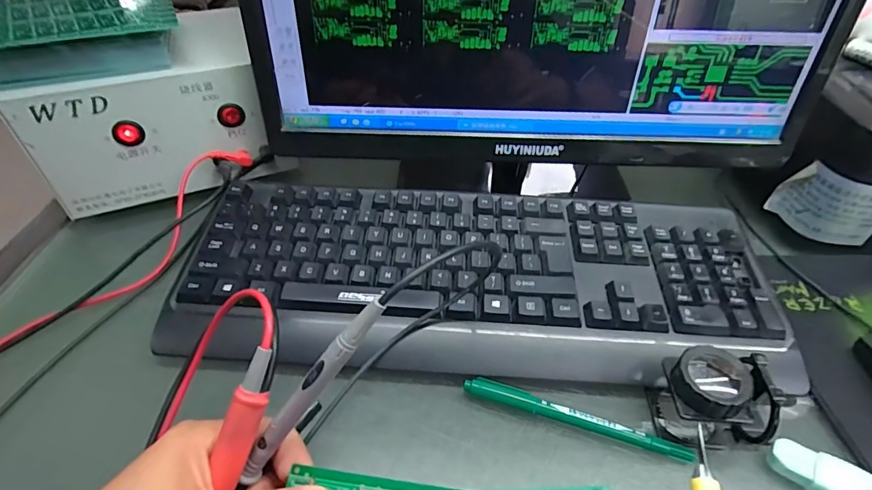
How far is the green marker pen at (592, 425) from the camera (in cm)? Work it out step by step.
Opposite edges: (464, 381), (694, 454)
Physical size across the view ≈ 15.2 cm
Size in pixels = √((694 - 464)² + (454 - 381)²) = 241 px
Focal length ≈ 460 px
Depth = focal length × physical size / size in pixels = 460 × 15.2 / 241 = 29.0 cm
